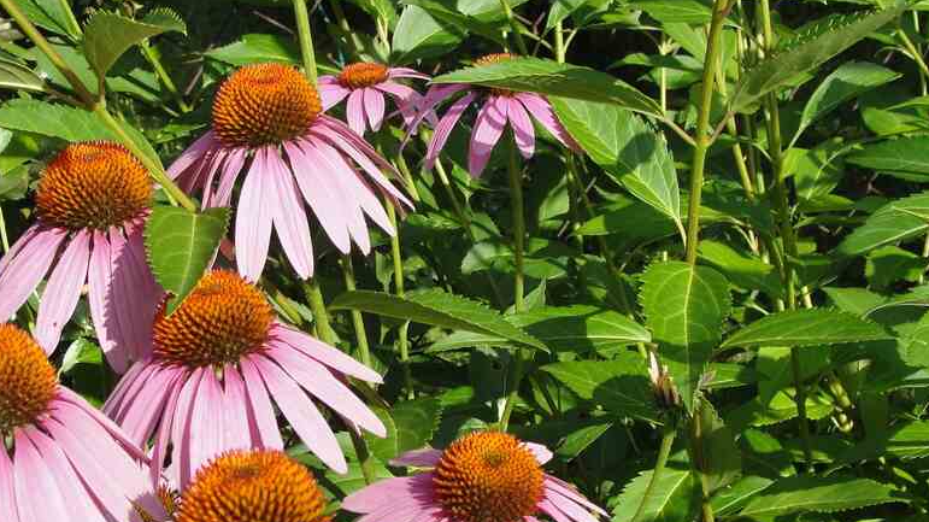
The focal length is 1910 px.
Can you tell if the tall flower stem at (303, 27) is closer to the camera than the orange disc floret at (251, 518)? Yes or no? No.
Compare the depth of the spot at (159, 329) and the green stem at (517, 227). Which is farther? The green stem at (517, 227).
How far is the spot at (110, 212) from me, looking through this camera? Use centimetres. About 55.2 centimetres.
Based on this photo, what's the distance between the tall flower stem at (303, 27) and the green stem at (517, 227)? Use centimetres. About 9.8 centimetres.
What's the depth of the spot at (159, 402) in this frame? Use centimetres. About 52.4 centimetres.
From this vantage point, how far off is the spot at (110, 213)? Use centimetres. About 55.2 centimetres.
